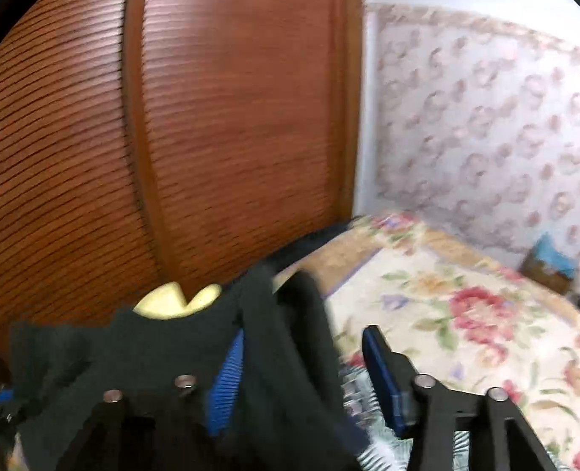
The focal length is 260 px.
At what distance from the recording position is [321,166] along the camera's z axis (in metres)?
1.01

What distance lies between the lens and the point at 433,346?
501mm

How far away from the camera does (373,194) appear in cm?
191.0

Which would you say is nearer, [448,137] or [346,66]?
[346,66]

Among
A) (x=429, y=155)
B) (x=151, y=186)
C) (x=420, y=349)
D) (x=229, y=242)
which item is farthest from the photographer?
(x=429, y=155)

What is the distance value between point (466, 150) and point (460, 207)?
1.234 ft

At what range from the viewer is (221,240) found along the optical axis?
0.82 meters

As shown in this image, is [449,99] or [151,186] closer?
[151,186]

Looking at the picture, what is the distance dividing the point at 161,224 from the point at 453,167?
1575 millimetres

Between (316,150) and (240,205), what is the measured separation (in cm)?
36.7

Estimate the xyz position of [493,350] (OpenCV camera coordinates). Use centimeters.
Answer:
(51.2, 27.4, 47.0)

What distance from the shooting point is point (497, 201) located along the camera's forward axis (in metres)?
1.20

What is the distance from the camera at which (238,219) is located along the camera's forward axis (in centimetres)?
84.6

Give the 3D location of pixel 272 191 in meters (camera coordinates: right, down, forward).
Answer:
(-0.059, -0.152, 0.898)

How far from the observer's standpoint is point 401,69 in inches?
53.06

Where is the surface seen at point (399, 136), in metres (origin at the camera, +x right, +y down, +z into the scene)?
(0.715, -0.686, 1.578)

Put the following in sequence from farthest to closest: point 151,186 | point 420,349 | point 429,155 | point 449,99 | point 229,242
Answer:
point 429,155, point 449,99, point 229,242, point 151,186, point 420,349

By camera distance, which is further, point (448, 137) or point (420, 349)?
point (448, 137)

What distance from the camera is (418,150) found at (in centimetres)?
151.0

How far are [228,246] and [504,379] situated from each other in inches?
35.15

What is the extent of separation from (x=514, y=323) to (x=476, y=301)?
0.15m

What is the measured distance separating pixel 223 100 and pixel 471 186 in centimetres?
143.9

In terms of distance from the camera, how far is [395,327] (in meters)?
0.55
